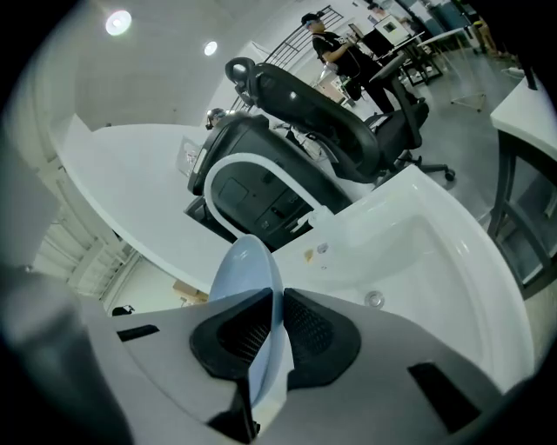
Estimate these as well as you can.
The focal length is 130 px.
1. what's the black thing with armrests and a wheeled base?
An office chair
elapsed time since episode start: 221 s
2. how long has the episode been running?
221 s
3. the depth at the drain at column 373, row 301, in cm? No need to be exact.
29 cm
4. How far is the spot at column 295, row 266 from where the picture was taken, in cm? No need to be exact.
43 cm
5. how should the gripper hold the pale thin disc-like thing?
Firmly but gently, by the edge
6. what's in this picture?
A tilted fisheye view of a gripper holding a pale plate-like object over a white sink, with a black office chair and a person standing by a desk in the background.
7. Determine the distance from the spot at column 165, row 147 to the drain at column 373, row 301. I need it in cm. No need to be exact.
284 cm
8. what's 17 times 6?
102
